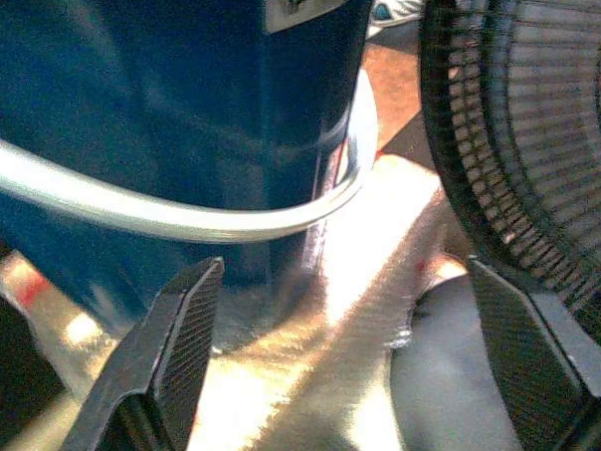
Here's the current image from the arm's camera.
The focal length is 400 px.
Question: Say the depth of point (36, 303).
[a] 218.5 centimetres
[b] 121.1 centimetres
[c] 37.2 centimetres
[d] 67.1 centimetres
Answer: c

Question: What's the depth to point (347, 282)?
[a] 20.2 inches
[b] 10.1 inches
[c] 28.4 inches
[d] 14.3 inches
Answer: d

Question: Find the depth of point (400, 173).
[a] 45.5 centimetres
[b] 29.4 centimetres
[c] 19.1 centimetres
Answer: a

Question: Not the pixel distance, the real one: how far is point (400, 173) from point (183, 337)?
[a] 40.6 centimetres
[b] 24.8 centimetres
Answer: a

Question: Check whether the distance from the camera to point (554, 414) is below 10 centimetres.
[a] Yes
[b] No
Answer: a

